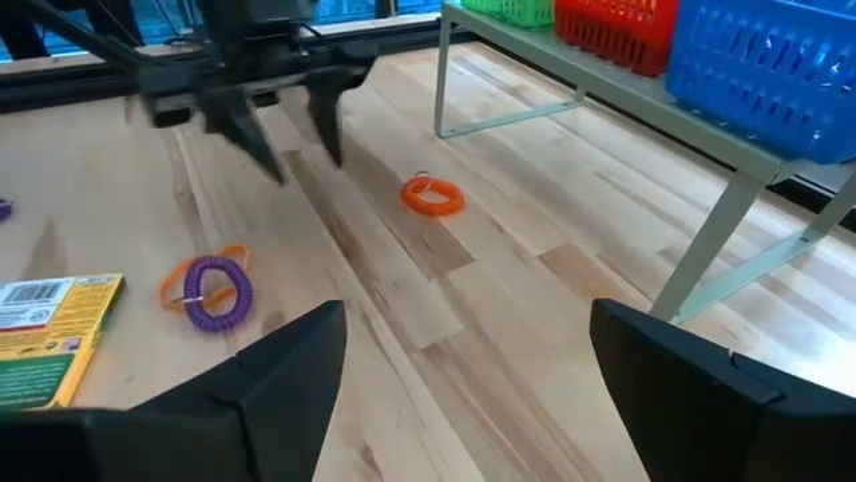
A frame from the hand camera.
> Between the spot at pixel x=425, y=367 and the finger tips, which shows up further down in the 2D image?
The spot at pixel x=425, y=367
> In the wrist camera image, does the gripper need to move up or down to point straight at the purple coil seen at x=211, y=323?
Down
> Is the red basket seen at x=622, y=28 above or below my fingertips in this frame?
Above
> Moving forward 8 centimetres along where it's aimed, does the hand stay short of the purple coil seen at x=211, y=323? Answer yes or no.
Yes
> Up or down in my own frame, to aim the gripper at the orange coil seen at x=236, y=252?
Down
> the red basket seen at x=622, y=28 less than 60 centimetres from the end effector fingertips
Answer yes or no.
Yes
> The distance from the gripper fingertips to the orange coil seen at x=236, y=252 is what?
About 27.7 centimetres
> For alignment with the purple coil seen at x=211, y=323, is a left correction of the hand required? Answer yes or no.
Yes
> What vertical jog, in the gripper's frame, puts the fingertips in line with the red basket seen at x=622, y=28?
Up 8.4 centimetres
